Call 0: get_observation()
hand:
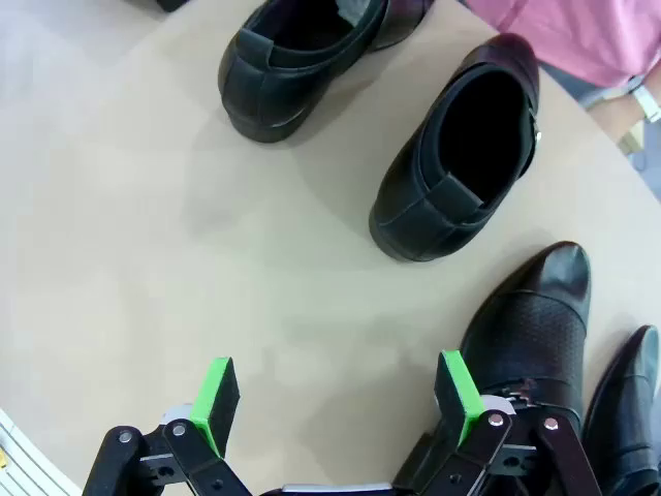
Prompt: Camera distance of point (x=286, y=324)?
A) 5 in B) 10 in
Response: B)

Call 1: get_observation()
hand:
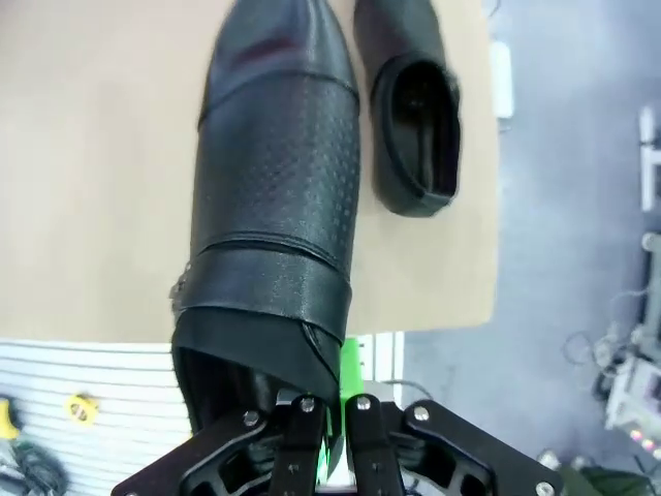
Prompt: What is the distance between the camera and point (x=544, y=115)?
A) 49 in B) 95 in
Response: A)

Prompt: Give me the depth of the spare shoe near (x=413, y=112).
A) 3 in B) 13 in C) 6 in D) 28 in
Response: B)

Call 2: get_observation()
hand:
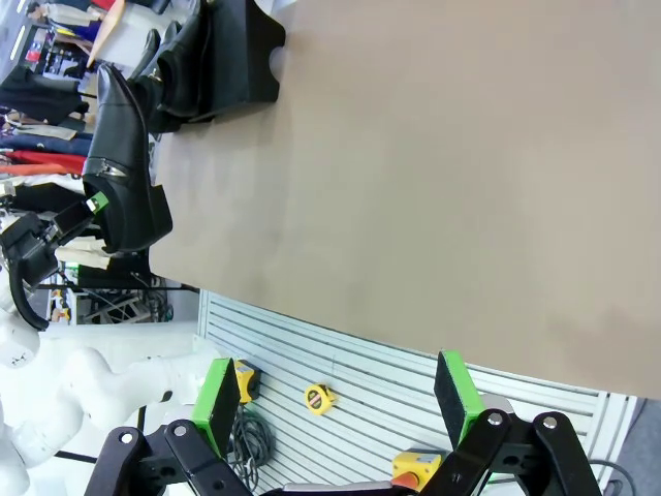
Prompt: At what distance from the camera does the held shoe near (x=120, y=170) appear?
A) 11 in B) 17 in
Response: B)

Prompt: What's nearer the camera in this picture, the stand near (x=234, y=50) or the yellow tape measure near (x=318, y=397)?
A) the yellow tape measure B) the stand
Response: B)

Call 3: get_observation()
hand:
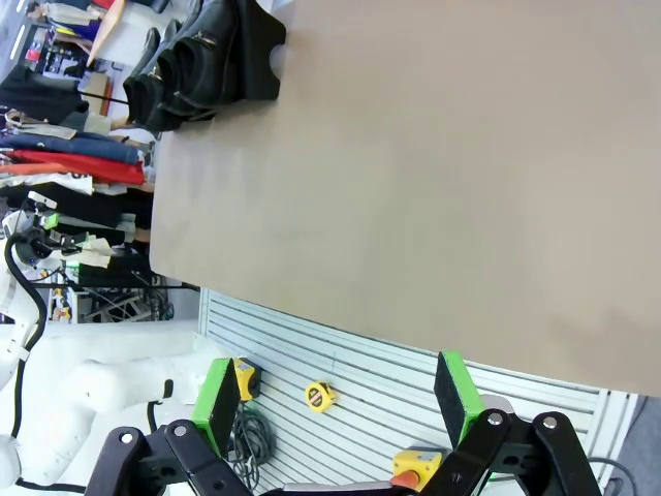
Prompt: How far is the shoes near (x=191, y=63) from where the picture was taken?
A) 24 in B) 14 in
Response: A)

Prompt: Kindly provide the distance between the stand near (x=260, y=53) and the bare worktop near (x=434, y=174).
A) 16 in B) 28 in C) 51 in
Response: A)

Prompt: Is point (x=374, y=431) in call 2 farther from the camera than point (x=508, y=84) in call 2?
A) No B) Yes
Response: B)

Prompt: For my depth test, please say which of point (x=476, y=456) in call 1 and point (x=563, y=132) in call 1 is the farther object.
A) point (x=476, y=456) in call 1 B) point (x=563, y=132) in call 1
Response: B)

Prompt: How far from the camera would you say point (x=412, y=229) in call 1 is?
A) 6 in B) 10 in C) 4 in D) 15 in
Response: D)

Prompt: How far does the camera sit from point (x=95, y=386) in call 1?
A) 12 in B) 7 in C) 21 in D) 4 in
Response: C)

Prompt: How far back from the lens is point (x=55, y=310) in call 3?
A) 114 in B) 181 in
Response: A)

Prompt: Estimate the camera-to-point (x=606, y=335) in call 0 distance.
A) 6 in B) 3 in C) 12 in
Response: C)

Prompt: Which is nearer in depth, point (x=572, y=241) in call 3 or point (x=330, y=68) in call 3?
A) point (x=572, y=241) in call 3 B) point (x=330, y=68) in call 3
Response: A)

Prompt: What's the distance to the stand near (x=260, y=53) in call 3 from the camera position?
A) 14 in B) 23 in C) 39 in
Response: B)

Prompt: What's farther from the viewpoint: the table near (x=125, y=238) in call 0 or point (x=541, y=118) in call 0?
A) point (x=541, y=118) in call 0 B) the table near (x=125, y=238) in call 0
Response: A)

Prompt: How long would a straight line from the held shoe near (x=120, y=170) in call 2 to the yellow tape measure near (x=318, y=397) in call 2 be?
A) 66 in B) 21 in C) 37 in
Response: B)

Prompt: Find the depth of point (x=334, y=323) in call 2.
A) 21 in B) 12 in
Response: A)

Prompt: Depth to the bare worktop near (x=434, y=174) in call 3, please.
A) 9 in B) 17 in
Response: B)

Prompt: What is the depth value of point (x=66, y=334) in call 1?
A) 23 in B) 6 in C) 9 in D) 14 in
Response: D)

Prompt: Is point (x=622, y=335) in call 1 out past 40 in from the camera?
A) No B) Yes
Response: B)

